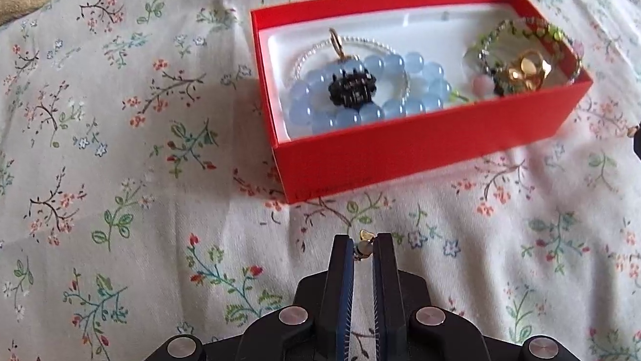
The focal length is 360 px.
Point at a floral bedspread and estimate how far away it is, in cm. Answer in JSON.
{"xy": [136, 218], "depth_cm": 15.9}
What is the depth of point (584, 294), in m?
0.16
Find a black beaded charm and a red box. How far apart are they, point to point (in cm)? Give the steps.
Black beaded charm: at (352, 90), depth ≈ 16.8 cm
Red box: at (330, 163), depth ≈ 16.0 cm
Difference in the image plane ≈ 3.5 cm
Depth difference = 16.8 - 16.0 = 0.8 cm
Total distance = √(difference in the image plane² + depth difference²) = √(3.5² + 0.8²) = 3.6 cm
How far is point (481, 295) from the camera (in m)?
0.16
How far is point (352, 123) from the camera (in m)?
0.16
